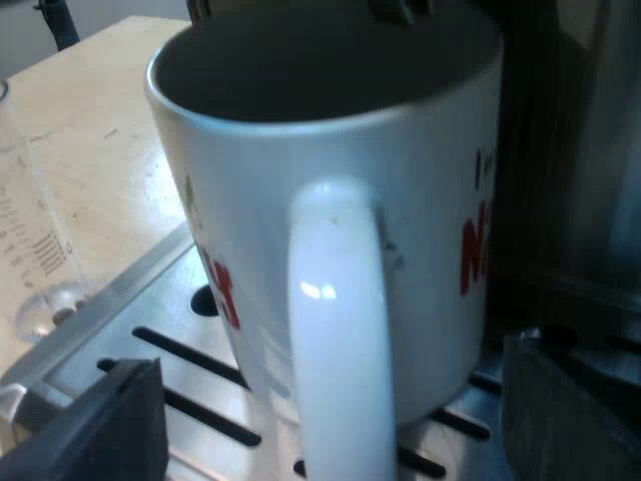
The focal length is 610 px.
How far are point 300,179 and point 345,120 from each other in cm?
1.4

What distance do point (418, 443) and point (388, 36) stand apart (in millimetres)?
105

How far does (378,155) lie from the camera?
11.4 cm

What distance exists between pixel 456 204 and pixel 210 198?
0.170ft

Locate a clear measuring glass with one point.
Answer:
(30, 241)

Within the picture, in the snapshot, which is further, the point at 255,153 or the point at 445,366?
the point at 445,366

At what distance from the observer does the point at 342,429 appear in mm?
101

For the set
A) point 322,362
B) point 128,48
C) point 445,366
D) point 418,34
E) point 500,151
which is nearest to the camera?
point 322,362

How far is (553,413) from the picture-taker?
0.300ft

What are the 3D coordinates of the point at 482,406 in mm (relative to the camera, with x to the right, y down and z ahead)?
(43, 43, 173)

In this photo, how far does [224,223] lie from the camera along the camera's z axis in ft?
0.425

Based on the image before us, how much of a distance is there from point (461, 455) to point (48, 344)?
0.145 meters

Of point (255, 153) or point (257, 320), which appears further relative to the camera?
point (257, 320)

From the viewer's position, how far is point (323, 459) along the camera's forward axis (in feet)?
0.339

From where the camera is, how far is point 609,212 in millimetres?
182

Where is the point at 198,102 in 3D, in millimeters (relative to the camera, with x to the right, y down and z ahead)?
(-26, -30, 124)

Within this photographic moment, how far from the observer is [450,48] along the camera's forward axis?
0.130 meters

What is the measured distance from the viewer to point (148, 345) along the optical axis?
20.5 centimetres
